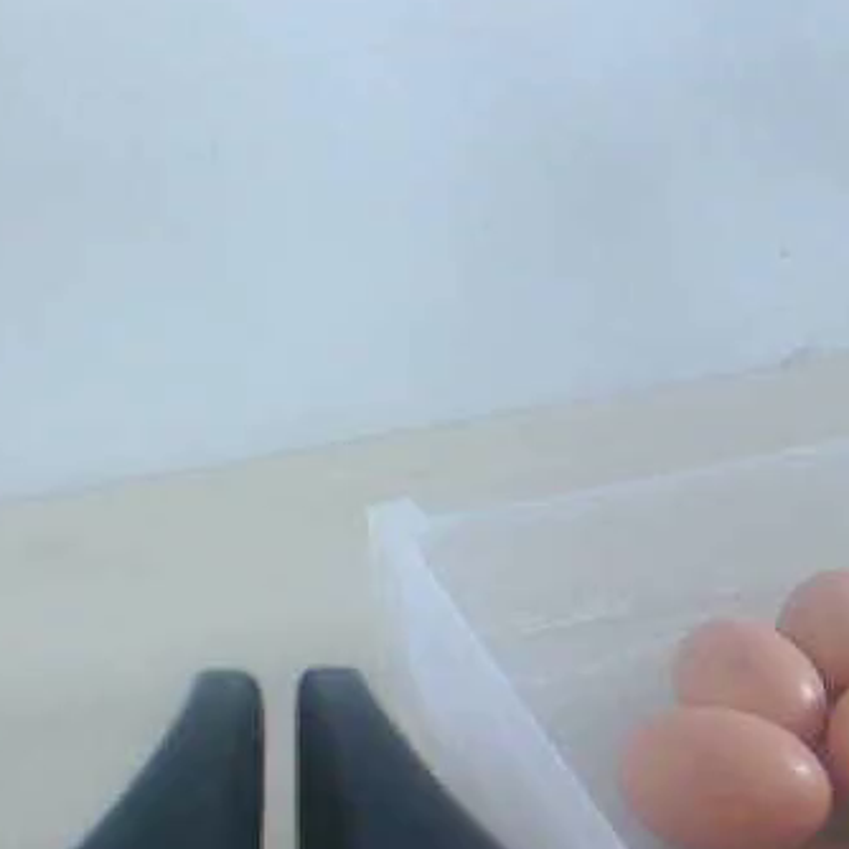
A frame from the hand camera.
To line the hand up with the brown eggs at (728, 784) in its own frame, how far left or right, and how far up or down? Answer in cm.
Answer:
11.6 centimetres right, 12.3 centimetres down
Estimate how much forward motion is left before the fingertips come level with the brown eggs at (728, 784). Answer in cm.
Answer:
18.3 centimetres
